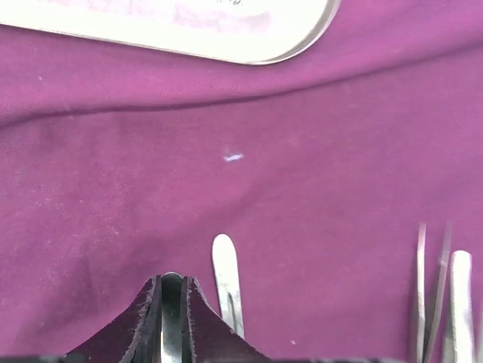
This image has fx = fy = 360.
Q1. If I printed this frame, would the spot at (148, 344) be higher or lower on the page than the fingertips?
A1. lower

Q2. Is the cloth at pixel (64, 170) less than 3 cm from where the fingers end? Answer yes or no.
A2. no

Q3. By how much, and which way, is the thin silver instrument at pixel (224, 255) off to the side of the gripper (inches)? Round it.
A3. right by 1 in

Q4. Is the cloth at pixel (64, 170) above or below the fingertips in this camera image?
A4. above

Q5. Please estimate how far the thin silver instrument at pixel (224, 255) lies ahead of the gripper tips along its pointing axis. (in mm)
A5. 27 mm

